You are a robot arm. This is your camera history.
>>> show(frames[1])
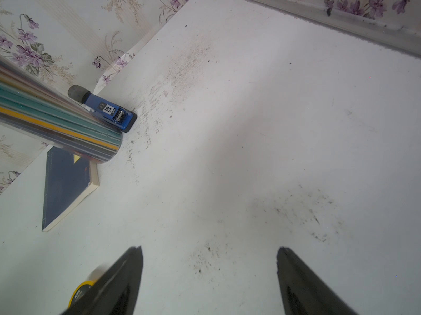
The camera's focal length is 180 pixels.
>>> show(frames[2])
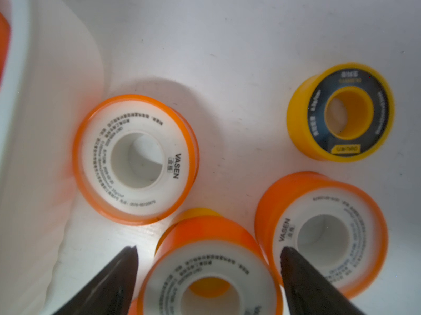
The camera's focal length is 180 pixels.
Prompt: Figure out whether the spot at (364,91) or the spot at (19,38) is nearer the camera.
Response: the spot at (19,38)

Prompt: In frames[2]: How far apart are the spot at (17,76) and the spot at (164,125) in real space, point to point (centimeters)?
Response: ~6.0 cm

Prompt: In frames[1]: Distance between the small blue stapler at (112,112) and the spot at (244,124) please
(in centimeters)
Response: ~22.5 cm

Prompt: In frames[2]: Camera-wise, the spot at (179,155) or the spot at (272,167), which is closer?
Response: the spot at (179,155)

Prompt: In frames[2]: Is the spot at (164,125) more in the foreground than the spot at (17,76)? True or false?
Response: false

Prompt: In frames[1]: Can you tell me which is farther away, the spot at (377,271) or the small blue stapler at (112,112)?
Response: the small blue stapler at (112,112)

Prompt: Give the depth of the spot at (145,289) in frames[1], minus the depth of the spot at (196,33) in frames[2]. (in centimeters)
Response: 7.7 cm

